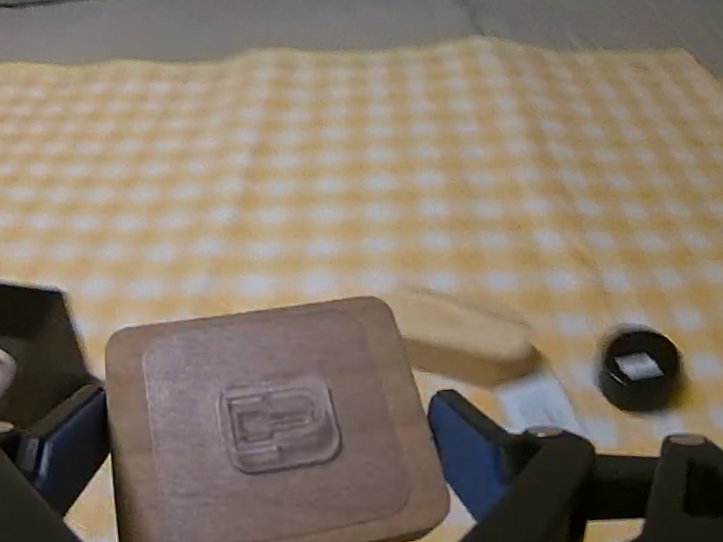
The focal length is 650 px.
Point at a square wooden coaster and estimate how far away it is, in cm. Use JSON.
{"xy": [268, 438], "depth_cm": 11.9}
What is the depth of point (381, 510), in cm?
10.9
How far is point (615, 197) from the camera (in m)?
0.45
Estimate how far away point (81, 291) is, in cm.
44.2
